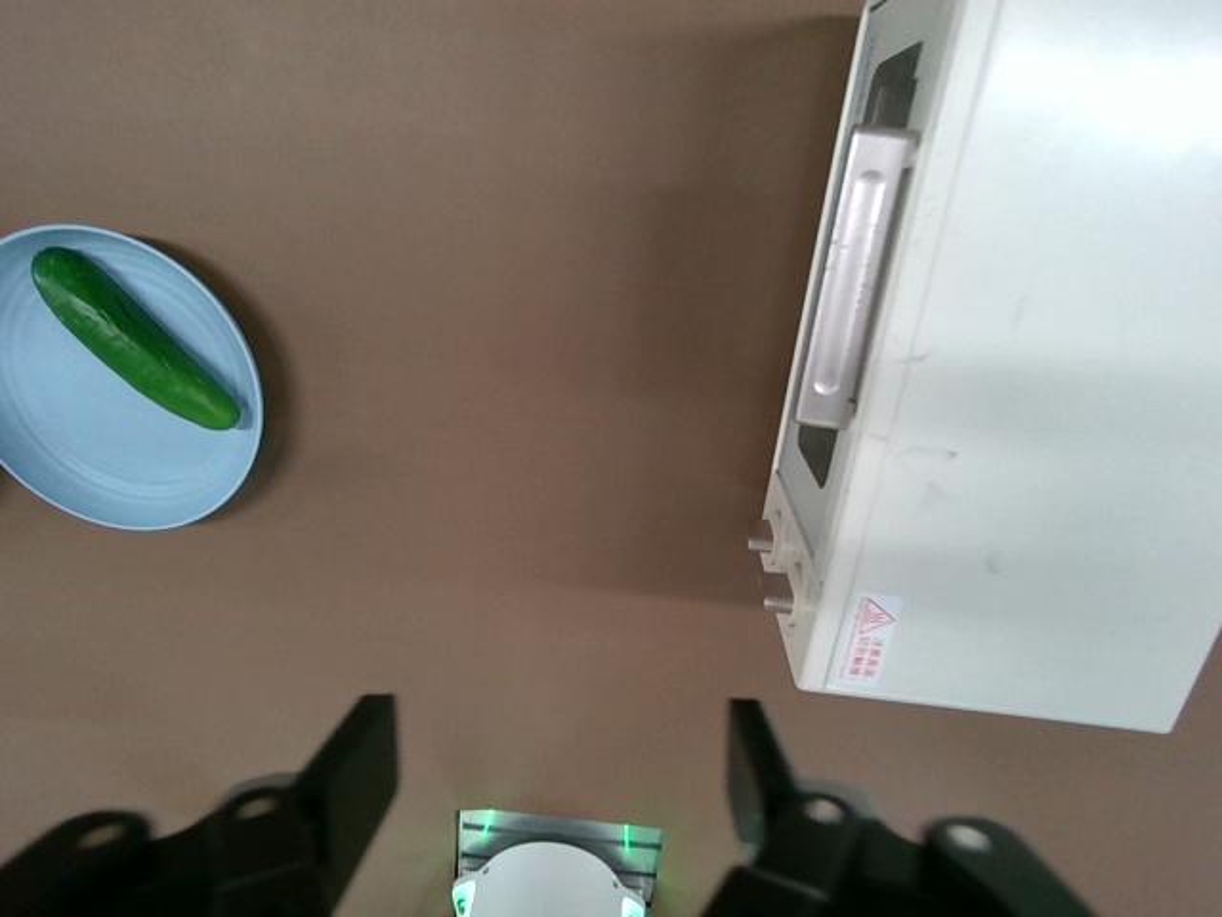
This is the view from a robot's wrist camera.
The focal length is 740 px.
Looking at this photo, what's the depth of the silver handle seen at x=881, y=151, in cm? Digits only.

30.9

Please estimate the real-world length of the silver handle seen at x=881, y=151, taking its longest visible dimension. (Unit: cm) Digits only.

13.2

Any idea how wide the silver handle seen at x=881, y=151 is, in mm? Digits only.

24

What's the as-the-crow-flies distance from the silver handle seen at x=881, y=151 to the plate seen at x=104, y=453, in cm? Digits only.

58.6

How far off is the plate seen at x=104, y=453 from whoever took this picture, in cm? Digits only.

56.6

